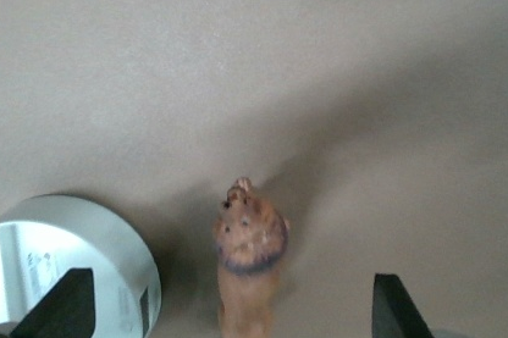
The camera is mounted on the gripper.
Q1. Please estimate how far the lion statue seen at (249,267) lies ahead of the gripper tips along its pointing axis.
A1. 36 mm.

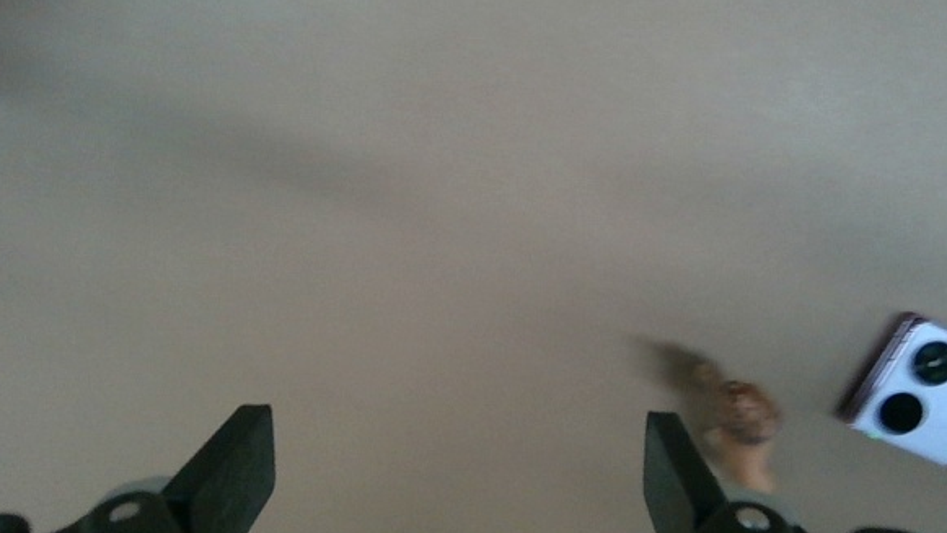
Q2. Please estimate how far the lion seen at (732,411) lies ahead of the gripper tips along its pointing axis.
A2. 207 mm.

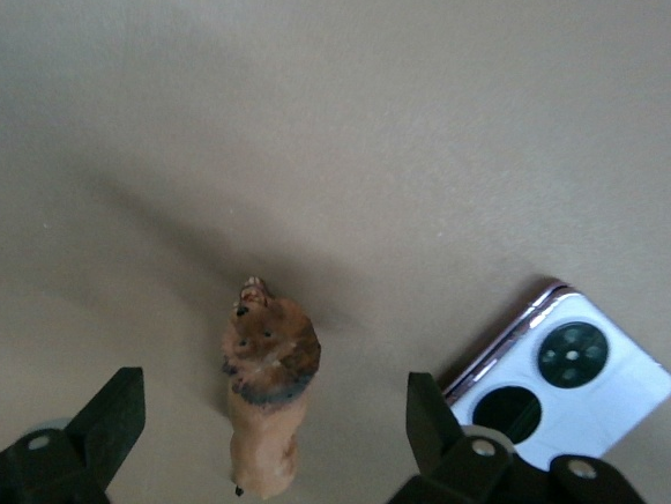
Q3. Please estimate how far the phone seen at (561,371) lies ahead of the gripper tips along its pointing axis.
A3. 30 mm.

